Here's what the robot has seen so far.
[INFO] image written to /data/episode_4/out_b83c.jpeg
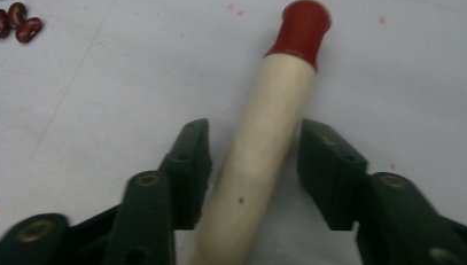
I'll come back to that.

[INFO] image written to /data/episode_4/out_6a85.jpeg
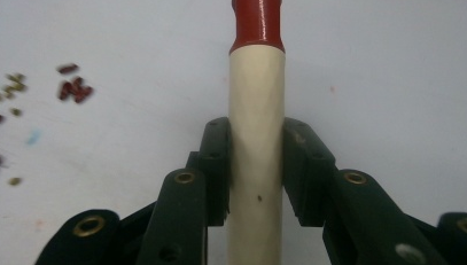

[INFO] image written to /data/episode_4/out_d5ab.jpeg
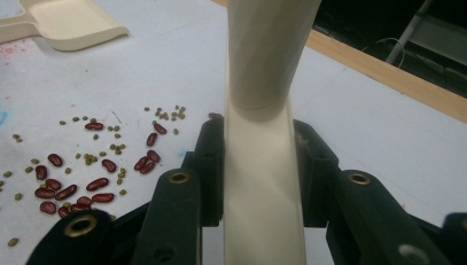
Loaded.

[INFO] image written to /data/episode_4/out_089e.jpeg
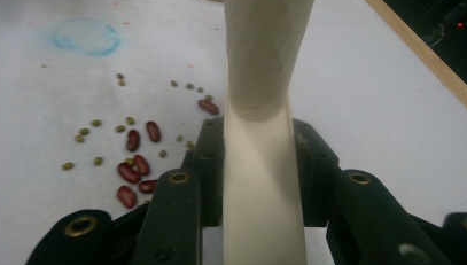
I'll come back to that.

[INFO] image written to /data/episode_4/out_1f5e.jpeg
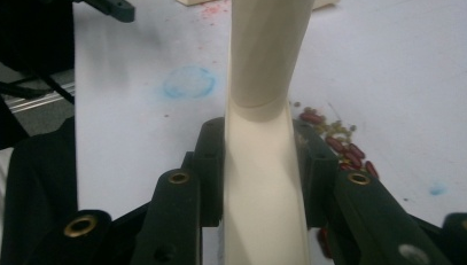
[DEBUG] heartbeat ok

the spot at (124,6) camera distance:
0.206 m
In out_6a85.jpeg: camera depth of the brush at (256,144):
0.096 m
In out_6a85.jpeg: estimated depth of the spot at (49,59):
0.200 m
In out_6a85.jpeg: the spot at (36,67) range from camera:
0.197 m
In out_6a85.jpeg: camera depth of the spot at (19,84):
0.189 m
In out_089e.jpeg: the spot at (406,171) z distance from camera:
0.214 m
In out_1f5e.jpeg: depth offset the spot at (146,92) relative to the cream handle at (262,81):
0.144 m
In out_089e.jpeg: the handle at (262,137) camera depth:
0.096 m
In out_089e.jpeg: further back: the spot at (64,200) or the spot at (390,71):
The spot at (390,71)
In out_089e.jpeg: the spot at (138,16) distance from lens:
0.231 m
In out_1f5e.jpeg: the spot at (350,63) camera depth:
0.240 m
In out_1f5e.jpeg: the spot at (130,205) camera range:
0.169 m
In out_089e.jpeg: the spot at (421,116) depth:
0.263 m
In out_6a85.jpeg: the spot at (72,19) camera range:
0.220 m
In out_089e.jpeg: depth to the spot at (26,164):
0.140 m
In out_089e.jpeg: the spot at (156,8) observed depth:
0.244 m
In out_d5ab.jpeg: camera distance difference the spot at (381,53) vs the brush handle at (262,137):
1.441 m
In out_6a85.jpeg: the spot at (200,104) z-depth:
0.174 m
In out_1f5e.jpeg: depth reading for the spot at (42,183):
0.241 m
